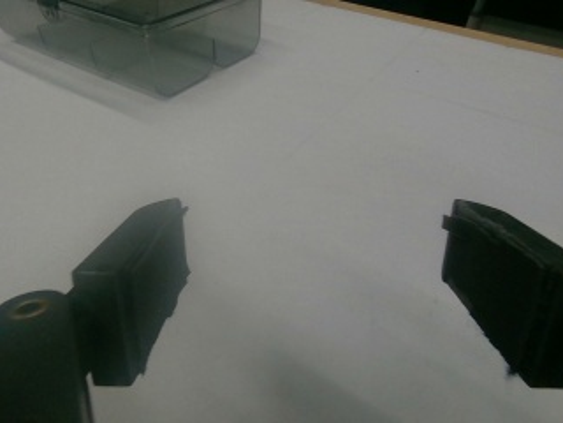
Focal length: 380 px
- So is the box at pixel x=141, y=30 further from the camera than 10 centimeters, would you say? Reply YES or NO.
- YES
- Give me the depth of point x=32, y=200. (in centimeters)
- 18 centimeters
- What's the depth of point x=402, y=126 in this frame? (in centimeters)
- 25 centimeters
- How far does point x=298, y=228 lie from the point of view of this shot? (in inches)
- 7 inches
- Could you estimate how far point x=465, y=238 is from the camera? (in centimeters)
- 9 centimeters
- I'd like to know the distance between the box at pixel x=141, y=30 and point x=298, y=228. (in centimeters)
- 15 centimeters
